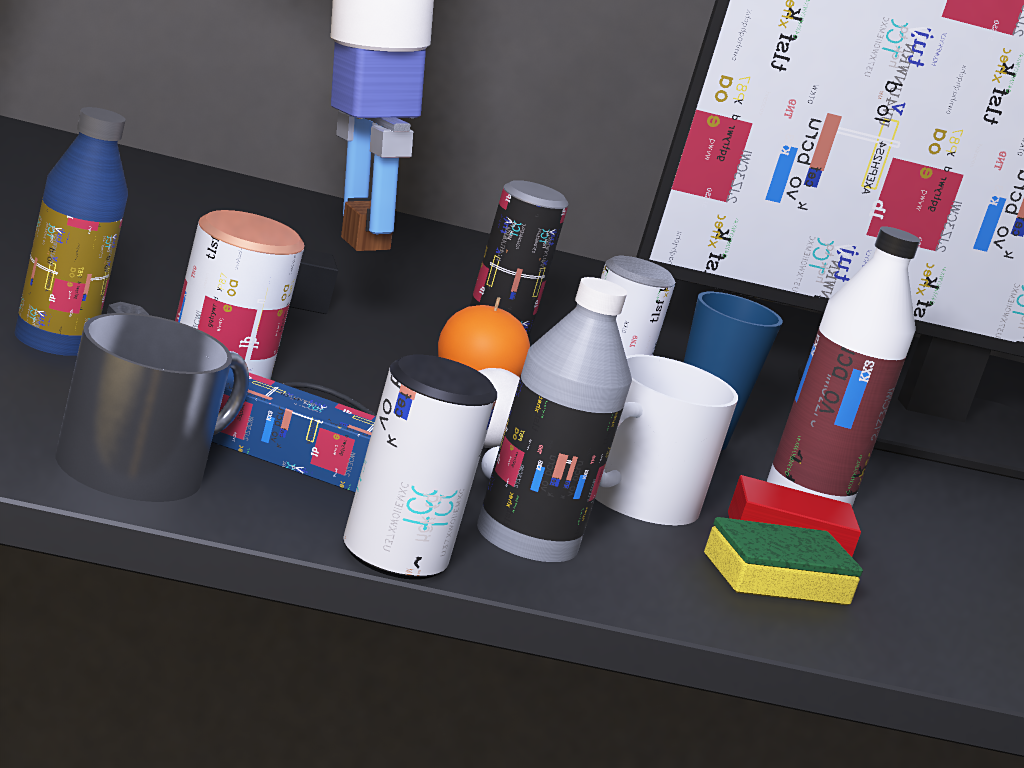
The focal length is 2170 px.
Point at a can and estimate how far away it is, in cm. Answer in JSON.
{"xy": [520, 249], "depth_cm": 169.4}
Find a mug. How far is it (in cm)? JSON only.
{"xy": [666, 441], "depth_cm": 147.0}
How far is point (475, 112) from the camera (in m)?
2.014
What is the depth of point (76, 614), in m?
2.162
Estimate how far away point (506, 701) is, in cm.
224.0
